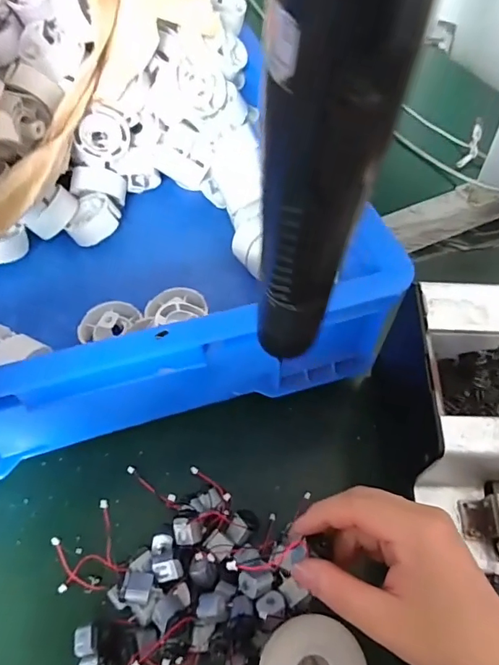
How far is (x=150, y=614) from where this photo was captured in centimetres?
32.8

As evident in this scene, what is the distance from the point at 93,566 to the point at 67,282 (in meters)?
0.273

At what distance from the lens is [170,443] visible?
0.409 m

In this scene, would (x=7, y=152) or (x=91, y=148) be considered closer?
(x=7, y=152)

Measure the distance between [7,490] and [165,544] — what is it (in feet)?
0.453

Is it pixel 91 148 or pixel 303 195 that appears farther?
pixel 91 148

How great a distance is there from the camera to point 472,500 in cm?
30.7

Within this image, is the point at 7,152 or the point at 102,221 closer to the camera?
the point at 7,152

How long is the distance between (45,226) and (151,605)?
0.377 metres

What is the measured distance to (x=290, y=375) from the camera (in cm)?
39.6

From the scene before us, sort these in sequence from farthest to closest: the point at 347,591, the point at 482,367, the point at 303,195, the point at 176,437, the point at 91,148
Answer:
the point at 91,148 → the point at 176,437 → the point at 482,367 → the point at 347,591 → the point at 303,195

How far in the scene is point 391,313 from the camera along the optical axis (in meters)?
0.365

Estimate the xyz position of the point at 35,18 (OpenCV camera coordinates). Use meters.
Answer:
(-0.190, -0.281, 0.463)

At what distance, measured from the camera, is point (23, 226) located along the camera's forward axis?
1.673ft

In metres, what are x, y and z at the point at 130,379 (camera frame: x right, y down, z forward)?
(-0.074, 0.030, 0.308)

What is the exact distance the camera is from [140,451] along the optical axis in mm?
408

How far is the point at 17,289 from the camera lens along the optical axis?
1.632 feet

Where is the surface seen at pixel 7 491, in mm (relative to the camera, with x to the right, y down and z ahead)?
(-189, 126, 391)

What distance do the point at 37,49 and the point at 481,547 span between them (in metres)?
0.555

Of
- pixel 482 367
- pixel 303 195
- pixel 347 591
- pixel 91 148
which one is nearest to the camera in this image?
pixel 303 195

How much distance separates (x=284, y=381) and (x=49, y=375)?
0.180 m

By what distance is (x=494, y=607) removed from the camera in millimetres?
217
